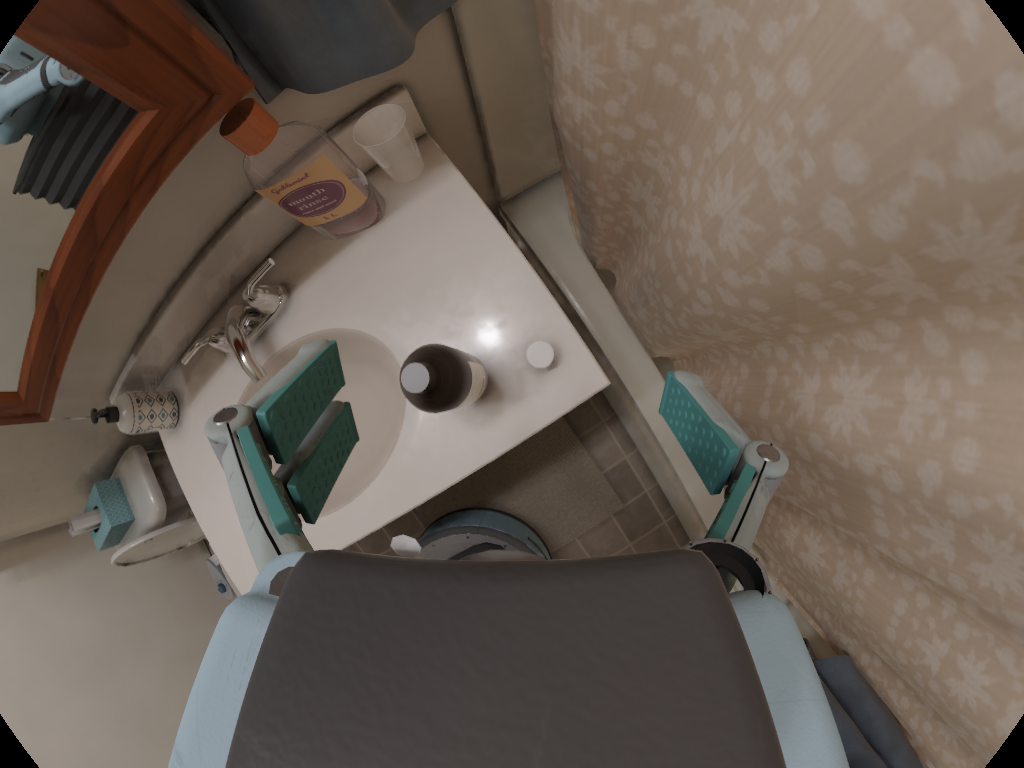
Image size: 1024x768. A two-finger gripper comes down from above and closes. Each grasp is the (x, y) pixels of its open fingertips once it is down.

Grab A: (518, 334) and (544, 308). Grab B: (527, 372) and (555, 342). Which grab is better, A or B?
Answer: B

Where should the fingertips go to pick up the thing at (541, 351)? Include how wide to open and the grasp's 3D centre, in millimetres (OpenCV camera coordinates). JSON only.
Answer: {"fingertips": [[519, 356], [559, 355]], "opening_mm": 50, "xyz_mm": [34, -35, 453]}

